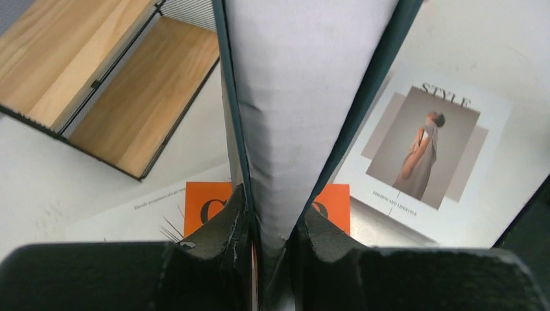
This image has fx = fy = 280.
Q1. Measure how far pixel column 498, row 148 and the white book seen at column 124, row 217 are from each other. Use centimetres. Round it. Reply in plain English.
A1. The real-world distance between pixel column 498, row 148 and the white book seen at column 124, row 217 is approximately 52cm.

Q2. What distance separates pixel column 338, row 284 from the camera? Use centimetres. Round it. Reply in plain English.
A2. In this image, the depth of pixel column 338, row 284 is roughly 5cm.

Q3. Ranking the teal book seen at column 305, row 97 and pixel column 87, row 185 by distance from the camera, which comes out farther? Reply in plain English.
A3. Given the teal book seen at column 305, row 97 and pixel column 87, row 185, the farther one from the lens is pixel column 87, row 185.

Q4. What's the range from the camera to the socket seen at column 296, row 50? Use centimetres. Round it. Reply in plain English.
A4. I don't see the socket anywhere in the frame.

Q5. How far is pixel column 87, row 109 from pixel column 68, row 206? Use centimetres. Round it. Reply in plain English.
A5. The segment joining pixel column 87, row 109 and pixel column 68, row 206 has a length of 16cm.

